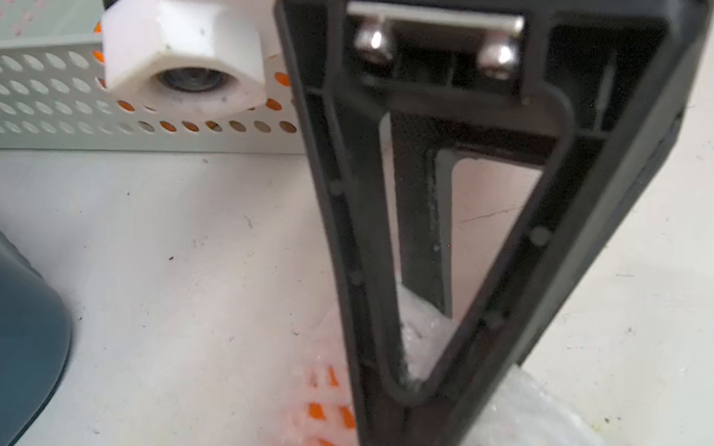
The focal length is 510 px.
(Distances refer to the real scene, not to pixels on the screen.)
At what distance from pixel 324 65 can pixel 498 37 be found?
2.9 centimetres

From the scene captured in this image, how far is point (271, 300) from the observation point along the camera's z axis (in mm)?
235

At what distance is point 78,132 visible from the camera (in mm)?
322

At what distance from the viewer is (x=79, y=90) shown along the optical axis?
28.1cm

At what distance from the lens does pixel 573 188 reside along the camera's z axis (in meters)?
0.07

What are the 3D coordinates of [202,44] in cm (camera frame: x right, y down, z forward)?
(-3.6, -4.0, 13.1)

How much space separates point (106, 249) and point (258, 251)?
91mm

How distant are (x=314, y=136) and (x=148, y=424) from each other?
181mm

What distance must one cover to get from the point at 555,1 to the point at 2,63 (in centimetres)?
29.7

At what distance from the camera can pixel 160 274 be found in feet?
0.87

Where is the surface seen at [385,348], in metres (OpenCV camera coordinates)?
(0.006, 0.021, 0.093)

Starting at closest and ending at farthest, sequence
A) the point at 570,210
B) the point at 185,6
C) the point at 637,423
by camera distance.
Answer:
the point at 570,210 < the point at 185,6 < the point at 637,423

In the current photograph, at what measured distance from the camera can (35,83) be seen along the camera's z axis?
11.31 inches

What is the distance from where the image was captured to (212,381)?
22.5cm

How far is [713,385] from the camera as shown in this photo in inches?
6.07

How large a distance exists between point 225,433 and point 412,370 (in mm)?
137

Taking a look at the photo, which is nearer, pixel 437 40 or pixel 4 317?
pixel 437 40

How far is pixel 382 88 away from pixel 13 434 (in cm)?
23.2

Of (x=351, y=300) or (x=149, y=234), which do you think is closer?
(x=351, y=300)

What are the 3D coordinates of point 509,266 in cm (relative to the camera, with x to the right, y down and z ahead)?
(2.4, 0.6, 7.7)

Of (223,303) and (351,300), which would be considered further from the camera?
(223,303)

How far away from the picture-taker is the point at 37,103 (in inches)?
12.00

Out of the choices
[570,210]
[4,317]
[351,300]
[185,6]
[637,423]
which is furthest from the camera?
[4,317]
